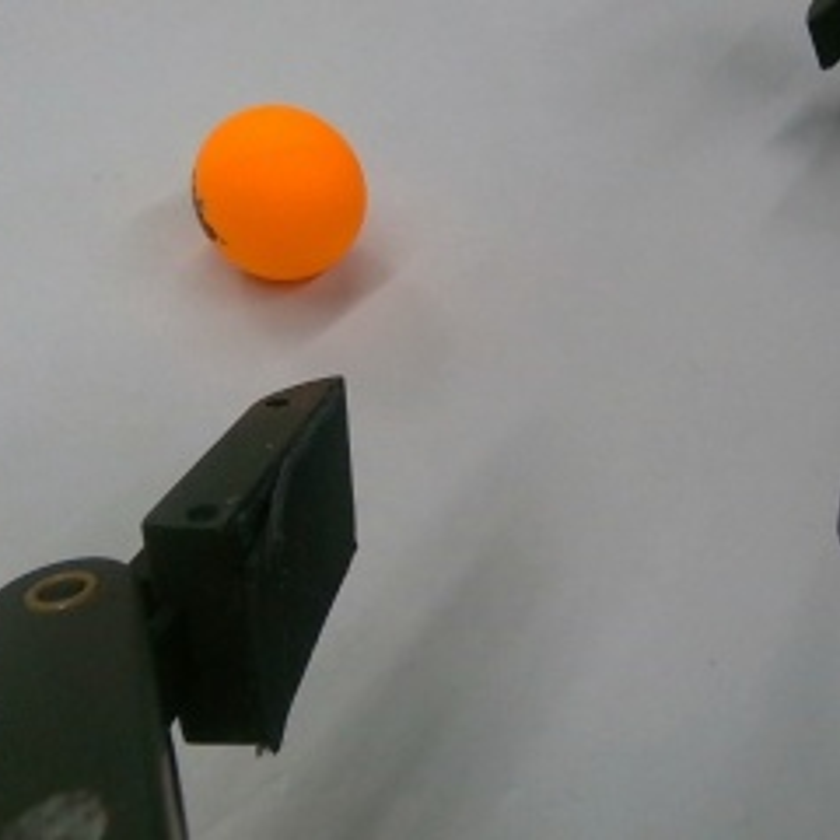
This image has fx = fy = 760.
how wide is the ball, more than 7 centimetres? Answer in JSON. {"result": false}
Need depth of the ball from the camera. Use centimeters. Answer in JSON. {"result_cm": 17.0}
